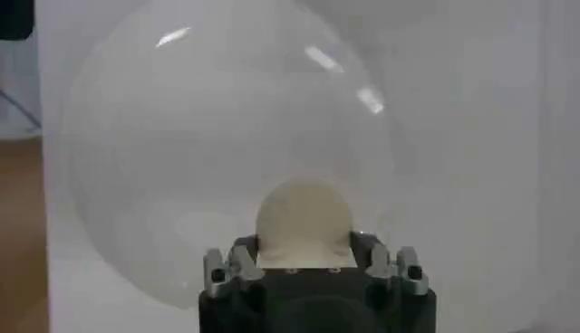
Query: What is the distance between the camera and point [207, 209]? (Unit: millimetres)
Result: Approx. 296 millimetres
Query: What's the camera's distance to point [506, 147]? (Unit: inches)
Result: Approx. 15.0 inches
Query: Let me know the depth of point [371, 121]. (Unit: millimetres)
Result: Approx. 319 millimetres
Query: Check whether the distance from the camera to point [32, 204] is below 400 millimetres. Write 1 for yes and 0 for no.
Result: 0
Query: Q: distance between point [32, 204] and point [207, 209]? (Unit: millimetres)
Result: Approx. 959 millimetres
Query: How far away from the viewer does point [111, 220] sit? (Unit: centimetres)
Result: Approx. 27.3 centimetres
